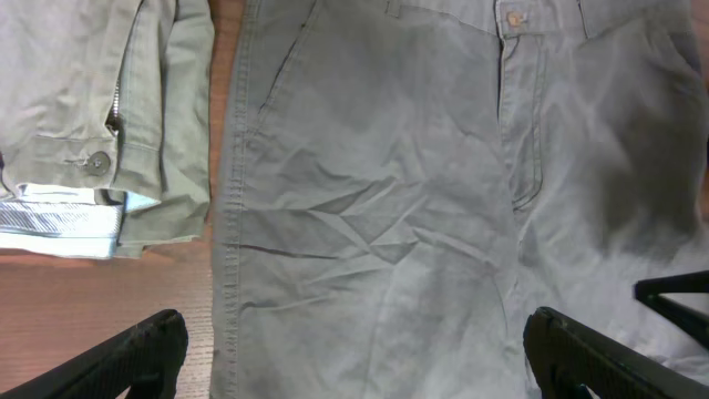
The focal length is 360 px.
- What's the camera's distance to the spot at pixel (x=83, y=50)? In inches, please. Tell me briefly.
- Looks like 9.7 inches.
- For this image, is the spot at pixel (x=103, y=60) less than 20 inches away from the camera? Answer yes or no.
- Yes.
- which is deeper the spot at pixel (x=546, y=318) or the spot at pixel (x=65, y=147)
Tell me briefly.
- That's the spot at pixel (x=65, y=147).
